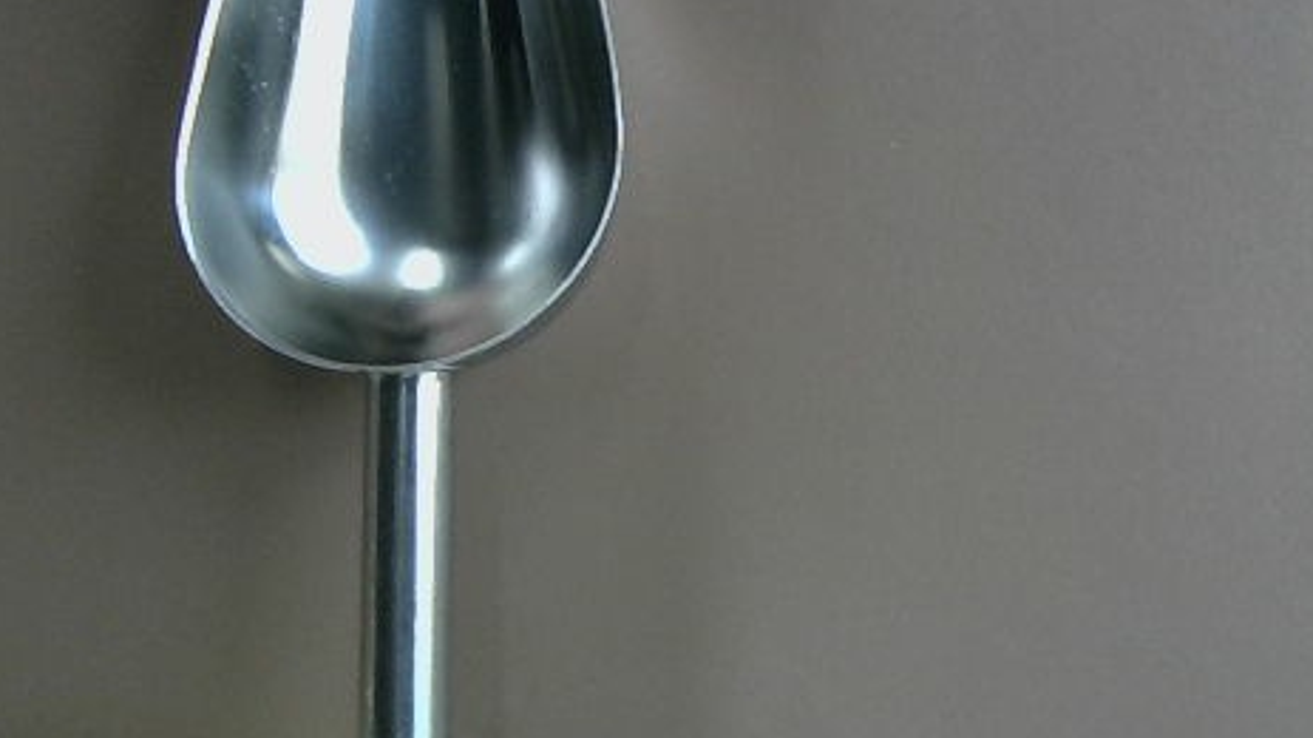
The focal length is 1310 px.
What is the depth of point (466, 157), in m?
0.307
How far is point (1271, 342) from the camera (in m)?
0.321
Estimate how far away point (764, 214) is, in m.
0.323
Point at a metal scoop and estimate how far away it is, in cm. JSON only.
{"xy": [401, 137], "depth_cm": 30.7}
